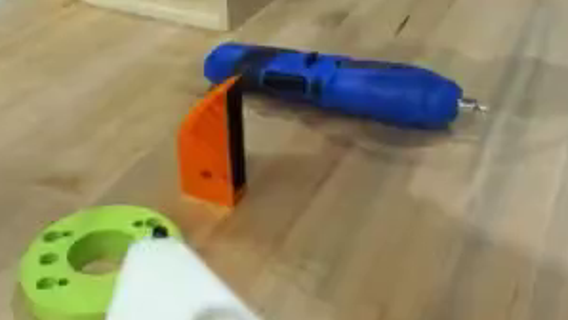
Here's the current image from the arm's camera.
farther object (the surface at (405,88) | the surface at (77,233)) = surface at (405,88)
camera range to the surface at (393,197) (cm) = 45.9
Euclidean the surface at (77,233)–the surface at (393,197) (cm) = 20.0
distance from camera to the surface at (401,252) (cm) = 41.6
